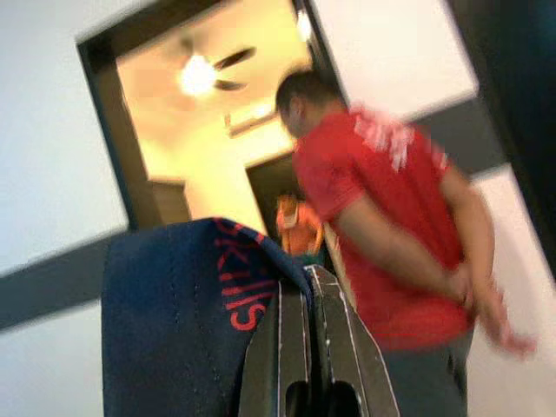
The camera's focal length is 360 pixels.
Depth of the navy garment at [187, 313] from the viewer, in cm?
9.7 centimeters
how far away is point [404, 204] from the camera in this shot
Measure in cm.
77.5 centimeters
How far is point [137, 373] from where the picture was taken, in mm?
99 millimeters
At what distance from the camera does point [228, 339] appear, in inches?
3.5 inches
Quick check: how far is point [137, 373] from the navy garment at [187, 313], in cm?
2.3 centimeters
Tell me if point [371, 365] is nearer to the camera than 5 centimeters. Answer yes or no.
no
